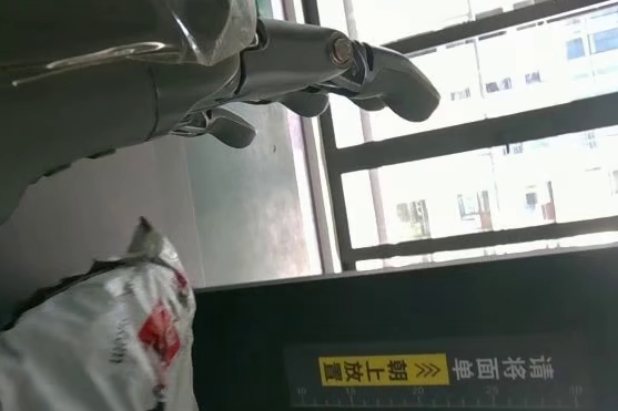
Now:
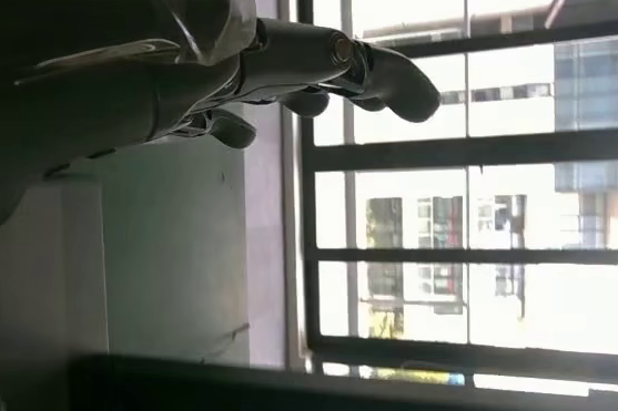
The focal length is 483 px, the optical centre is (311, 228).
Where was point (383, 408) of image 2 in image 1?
[482, 272]
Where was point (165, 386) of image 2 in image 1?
[266, 296]
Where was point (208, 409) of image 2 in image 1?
[310, 309]
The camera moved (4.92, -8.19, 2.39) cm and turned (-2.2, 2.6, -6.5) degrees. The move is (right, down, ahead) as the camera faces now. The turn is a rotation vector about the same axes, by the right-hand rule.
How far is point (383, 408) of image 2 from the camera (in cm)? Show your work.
In image 1: (482, 272)
Lens distortion: small
Without the rotation = (482, 272) rotated by (2.2, -2.6, 6.5) degrees = (452, 270)
Shift in y = 270 − 408 = -138 px
Pixels from centre = 270 − 228 = 42 px
Depth = (focal length × move down − pixels from centre × move ahead) / shift = (483 × (-8.19) − 42 × 2.39) / (-138) = (-3955.77 − 100.38) / (-138) = -4056.15 / (-138) = 29.4 cm
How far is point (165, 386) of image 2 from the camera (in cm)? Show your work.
In image 1: (266, 296)
Lens distortion: small
Without the rotation = (266, 296) rotated by (2.2, -2.6, 6.5) degrees = (238, 271)
Shift in y = 271 − 386 = -115 px
Pixels from centre = 271 − 228 = 43 px
Depth = (focal length × move down − pixels from centre × move ahead) / shift = (483 × (-8.19) − 43 × 2.39) / (-115) = (-3955.77 − 102.77) / (-115) = -4058.54 / (-115) = 35.3 cm
